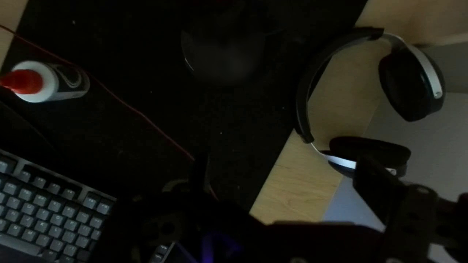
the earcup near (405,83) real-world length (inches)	4.3
